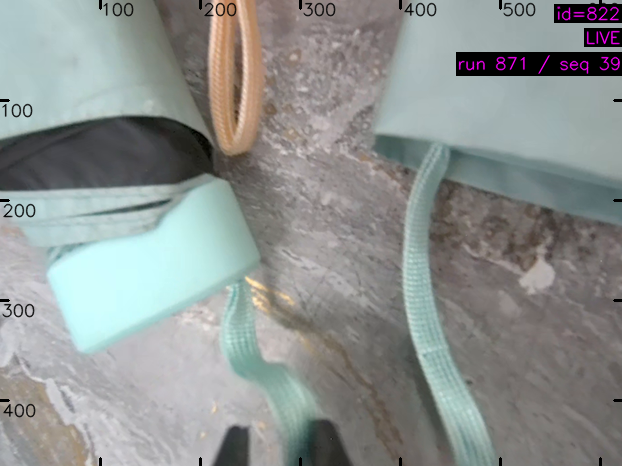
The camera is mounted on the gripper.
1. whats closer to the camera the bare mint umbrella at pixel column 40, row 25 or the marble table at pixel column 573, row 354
bare mint umbrella
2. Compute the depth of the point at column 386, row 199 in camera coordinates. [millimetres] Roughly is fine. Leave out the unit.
121
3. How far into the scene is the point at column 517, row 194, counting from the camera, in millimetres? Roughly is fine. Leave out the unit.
115
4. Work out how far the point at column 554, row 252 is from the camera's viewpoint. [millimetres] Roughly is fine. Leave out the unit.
115
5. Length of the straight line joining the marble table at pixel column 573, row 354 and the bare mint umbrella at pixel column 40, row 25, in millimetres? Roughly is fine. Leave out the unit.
144
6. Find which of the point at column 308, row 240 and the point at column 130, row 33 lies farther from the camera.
point at column 308, row 240
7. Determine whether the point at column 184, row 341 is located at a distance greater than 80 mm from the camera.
yes
